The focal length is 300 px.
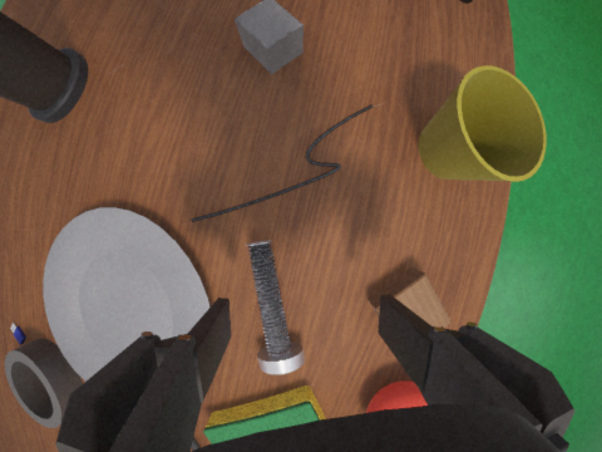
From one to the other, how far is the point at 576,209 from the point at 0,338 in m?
2.182

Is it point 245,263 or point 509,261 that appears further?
point 509,261

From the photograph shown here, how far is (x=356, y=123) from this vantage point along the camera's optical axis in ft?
0.797

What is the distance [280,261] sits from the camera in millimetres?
245

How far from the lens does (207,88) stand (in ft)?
0.792

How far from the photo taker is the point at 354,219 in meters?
0.245

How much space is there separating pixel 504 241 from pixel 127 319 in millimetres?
1444

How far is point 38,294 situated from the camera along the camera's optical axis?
9.64 inches

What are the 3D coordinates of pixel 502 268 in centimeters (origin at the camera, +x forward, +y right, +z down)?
(116.4, 94.1, 19.4)

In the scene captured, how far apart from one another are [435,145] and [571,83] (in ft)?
6.569

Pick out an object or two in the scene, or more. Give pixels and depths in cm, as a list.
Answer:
- block [414,296]: 21.4 cm
- bolt [272,315]: 22.0 cm
- sponge [265,414]: 21.8 cm
- cup [491,128]: 20.4 cm
- plate [117,286]: 24.1 cm

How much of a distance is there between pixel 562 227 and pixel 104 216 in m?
1.831

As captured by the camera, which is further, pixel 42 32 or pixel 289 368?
pixel 42 32

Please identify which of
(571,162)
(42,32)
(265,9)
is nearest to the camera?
(265,9)

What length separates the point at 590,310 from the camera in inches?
46.35

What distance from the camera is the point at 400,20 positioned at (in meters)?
0.241

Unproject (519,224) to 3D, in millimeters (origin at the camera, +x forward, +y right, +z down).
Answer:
(1160, 1047, -9)

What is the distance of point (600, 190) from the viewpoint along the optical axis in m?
1.160
